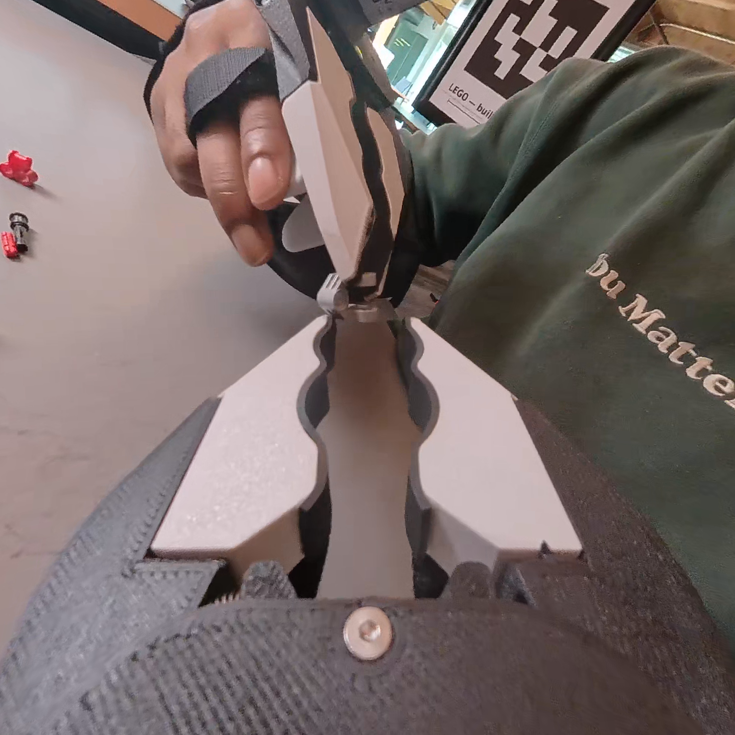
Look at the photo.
**Question:** Report the depth value at the green sleeve at 491,164. Roughly is fine. Answer in a sentence.
**Answer:** The distance between the lens and the green sleeve at 491,164 is 36 cm.

**Question:** What distance separates the green sleeve at 491,164 from pixel 637,563? Roughly is fine. Answer in a sentence.
**Answer:** The straight-line distance between the green sleeve at 491,164 and pixel 637,563 is 37 cm.

**Question:** How far does the grey connector at 330,291 lie from the point of view of this shot? Roughly is fine. Answer in a sentence.
**Answer:** The distance from the camera to the grey connector at 330,291 comes out to 13 cm.

**Question:** Is it pixel 637,563 or pixel 57,462 that's farther from the camera? Answer in a sentence.
**Answer:** Comparing pixel 637,563 with pixel 57,462, the object at greater depth is pixel 57,462.

**Question:** Is pixel 265,17 less than 20 cm out from the lens? Yes or no?
**Answer:** yes

**Question:** Please report the distance between the lens and pixel 582,426. Roughly is fine. Answer in a sentence.
**Answer:** In camera coordinates, pixel 582,426 has a depth of 23 cm.

**Question:** If you measured from the camera, would pixel 321,27 or pixel 434,311 be closer? Answer in a sentence.
**Answer:** Comparing how far pixel 321,27 and pixel 434,311 are from the camera, the nearer is pixel 321,27.

